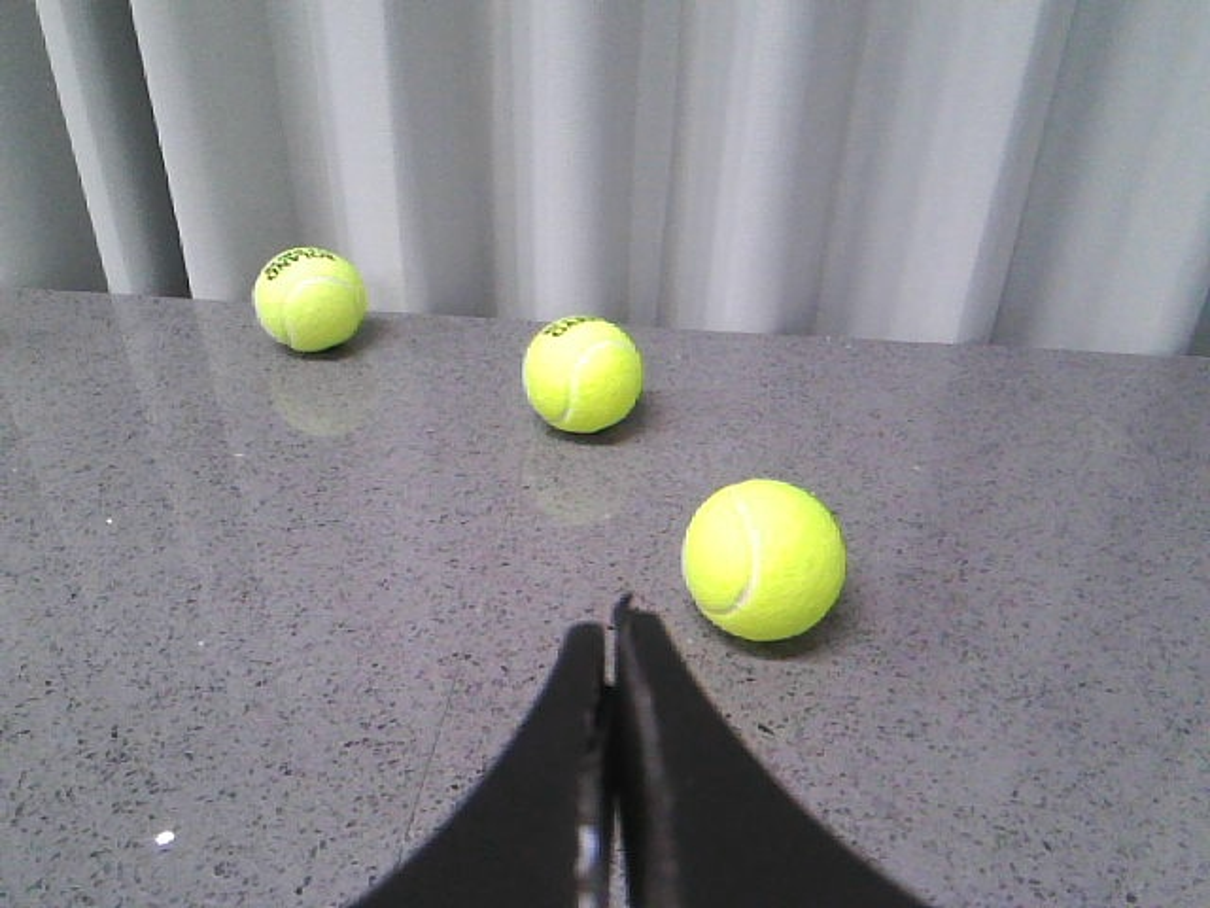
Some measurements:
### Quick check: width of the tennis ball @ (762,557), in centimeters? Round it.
7 cm

